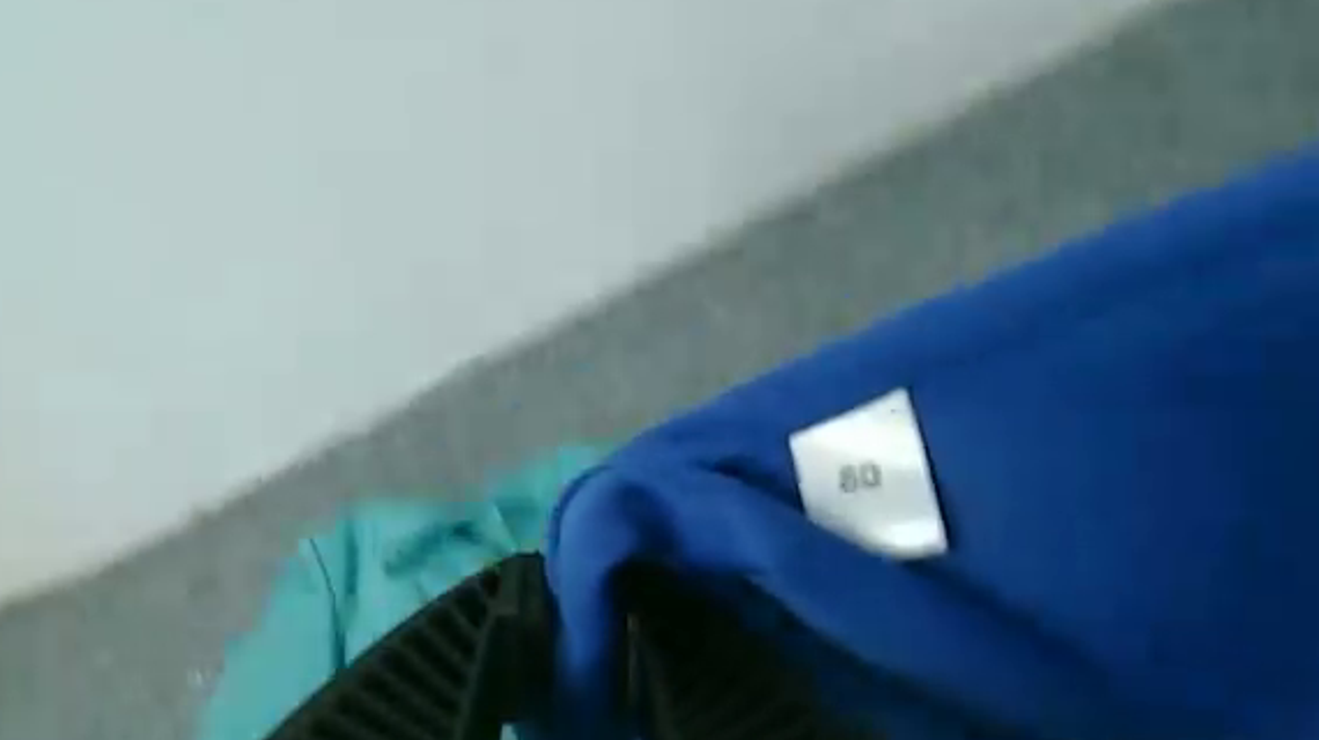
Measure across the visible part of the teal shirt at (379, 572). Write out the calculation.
True size ≈ 21.5 cm
Edges: (204, 697), (559, 446)
Apparent size = √((559 - 204)² + (697 - 446)²) = 435 px
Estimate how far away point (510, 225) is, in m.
0.544
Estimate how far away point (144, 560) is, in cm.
60.4
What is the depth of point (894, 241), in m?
0.528
